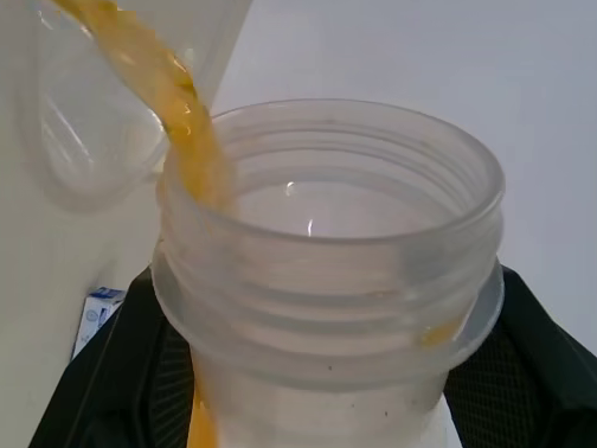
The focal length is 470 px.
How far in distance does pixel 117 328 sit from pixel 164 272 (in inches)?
0.44

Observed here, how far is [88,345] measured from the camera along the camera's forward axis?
0.07m

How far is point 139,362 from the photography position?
0.06 metres

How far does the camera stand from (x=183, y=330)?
0.227 ft

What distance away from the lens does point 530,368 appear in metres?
0.07

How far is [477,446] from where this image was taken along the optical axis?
0.08 meters

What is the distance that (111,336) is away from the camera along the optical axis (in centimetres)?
6.5

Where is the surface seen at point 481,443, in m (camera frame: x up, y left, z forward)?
(-0.034, -0.028, 0.075)

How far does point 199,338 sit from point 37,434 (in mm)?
24

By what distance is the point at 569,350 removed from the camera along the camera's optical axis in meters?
0.07

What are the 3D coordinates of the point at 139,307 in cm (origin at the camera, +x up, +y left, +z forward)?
(-1.3, 2.4, 6.9)

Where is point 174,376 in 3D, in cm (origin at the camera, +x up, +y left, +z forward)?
(-2.2, 1.8, 6.7)

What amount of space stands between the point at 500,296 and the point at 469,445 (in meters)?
0.03

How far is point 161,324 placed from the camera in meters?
0.07

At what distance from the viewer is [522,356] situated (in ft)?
0.22
